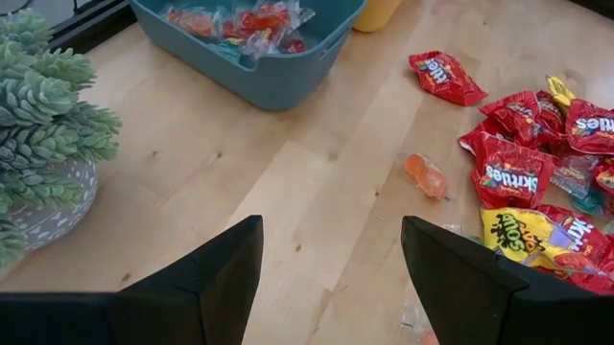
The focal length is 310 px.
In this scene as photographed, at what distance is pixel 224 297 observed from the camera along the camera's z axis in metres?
0.072

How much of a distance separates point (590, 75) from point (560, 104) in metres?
0.150

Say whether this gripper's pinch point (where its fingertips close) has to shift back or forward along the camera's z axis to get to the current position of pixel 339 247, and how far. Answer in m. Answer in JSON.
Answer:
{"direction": "forward", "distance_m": 0.130}

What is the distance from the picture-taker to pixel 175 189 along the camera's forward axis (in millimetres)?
239

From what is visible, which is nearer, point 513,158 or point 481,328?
point 481,328

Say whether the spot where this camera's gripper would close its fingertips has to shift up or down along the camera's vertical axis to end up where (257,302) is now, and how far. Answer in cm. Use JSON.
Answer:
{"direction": "down", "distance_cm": 6.7}

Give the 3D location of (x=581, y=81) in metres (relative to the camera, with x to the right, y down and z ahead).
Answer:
(0.364, -0.125, 0.411)

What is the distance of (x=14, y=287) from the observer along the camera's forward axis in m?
0.190

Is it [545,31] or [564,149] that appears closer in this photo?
[564,149]

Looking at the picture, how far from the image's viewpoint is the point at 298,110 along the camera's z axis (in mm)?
300

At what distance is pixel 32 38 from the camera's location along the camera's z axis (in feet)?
0.549

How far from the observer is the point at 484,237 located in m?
0.260

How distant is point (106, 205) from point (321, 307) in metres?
0.171

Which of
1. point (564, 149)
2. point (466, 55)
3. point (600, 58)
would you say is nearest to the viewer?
point (564, 149)

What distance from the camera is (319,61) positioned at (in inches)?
10.14

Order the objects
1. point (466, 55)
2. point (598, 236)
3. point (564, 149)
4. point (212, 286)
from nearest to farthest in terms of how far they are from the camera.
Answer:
point (212, 286)
point (598, 236)
point (564, 149)
point (466, 55)

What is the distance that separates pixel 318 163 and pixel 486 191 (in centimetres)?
15.2

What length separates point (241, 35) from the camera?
313mm

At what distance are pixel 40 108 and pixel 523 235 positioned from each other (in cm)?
31.0

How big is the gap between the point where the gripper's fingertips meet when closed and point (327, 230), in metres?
0.137

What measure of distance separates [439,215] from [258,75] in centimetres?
19.2

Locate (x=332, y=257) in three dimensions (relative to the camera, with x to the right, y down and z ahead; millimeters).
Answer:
(17, 62, 235)

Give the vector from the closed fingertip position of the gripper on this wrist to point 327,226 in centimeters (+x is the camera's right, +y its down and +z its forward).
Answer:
(0.4, 2.1, 13.7)

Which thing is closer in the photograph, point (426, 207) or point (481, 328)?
point (481, 328)

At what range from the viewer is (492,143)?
286 mm

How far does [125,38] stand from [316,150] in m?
0.223

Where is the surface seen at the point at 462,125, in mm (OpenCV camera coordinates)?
(164, -54, 331)
